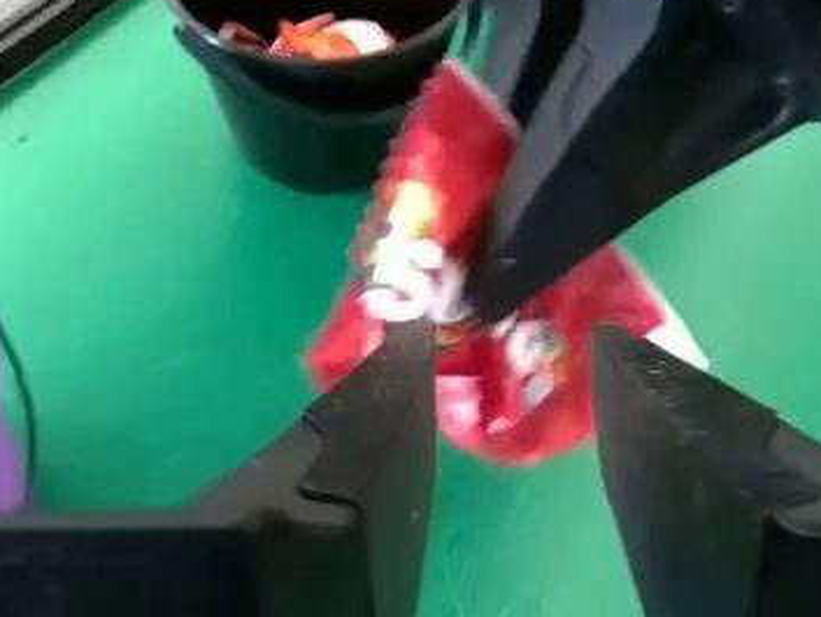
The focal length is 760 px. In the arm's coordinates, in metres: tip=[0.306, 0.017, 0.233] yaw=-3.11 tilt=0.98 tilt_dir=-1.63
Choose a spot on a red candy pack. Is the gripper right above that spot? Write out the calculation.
Red candy pack: at (512, 364)
Going straight down, the gripper lands at: (397, 615)
Error right in the picture: about 0.008 m
Error up in the picture: about 0.017 m
Picture right, in the arm's axes = (cos(yaw), sin(yaw)) = (cos(-3.11), sin(-3.11)) = (-1.000, -0.032)
Picture up, in the arm's axes = (-sin(yaw), cos(yaw)) = (0.032, -1.000)
Move = error right * picture right + error up * picture up = 0.008 * (-1.000, -0.032) + 0.017 * (0.032, -1.000) = (-0.007, -0.017) m
Goal = tip + move = (0.306, 0.017) + (-0.007, -0.017) = (0.299, 0.000) m
Length of the move = sqrt((-0.007)^2 + (-0.017)^2) = 0.018 m
Lined up (within 0.02 m)? 0.018 < 0.02, so yes
